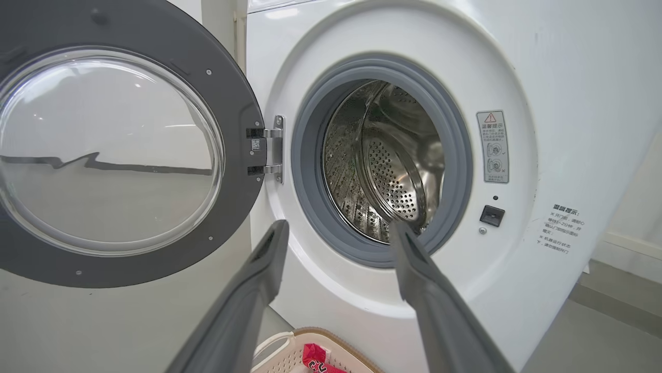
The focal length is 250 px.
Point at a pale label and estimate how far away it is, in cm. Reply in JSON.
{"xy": [492, 146], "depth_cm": 28.4}
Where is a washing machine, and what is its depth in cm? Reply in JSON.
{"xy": [517, 62], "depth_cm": 24.1}
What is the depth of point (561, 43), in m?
0.216
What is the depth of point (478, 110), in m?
0.285
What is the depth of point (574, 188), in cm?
22.9
